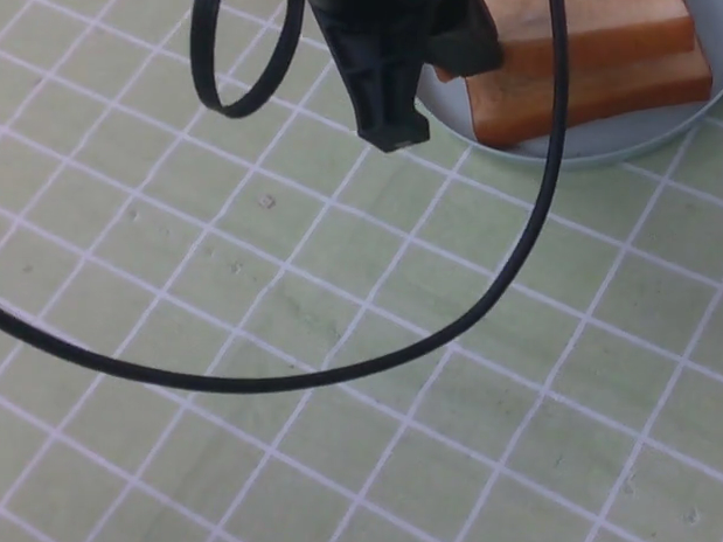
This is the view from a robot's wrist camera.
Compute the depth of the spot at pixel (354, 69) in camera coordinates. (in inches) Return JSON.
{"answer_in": 15.6}
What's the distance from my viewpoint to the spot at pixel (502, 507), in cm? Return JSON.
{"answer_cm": 43.8}
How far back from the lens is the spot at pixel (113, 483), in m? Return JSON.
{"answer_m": 0.496}
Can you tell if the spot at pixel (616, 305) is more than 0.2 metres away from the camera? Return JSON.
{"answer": true}
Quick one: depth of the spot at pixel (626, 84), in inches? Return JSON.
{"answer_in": 19.2}
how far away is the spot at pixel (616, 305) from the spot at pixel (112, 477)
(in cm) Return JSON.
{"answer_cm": 23.9}
